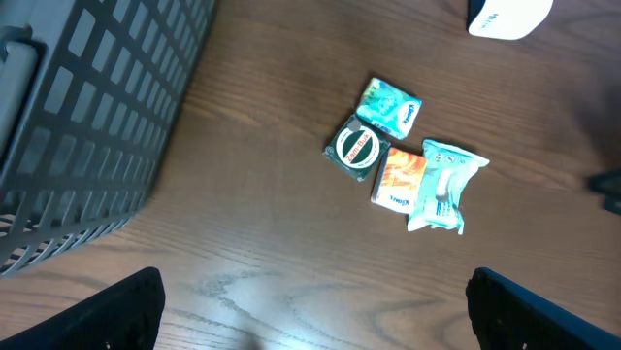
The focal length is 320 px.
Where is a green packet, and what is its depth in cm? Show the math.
Position in the image: (356, 149)
Edge pixels: (338, 133), (377, 164)
Size in pixels = sqrt((377 - 338)**2 + (164 - 133)**2) = 50 px
Physical size ~ 6.3 cm
Distance from the camera = focal length * physical size / size in pixels = 320 * 6.3 / 50 = 40.3 cm
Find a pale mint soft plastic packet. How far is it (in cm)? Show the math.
Position in the image: (453, 164)
Edge pixels: (441, 228), (457, 146)
Size in pixels = sqrt((457 - 441)**2 + (228 - 146)**2) = 84 px
Physical size ~ 10.8 cm
Distance from the camera = focal length * physical size / size in pixels = 320 * 10.8 / 84 = 41.1 cm
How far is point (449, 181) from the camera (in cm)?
40.1
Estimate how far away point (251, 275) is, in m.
0.403
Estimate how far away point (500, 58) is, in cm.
45.7
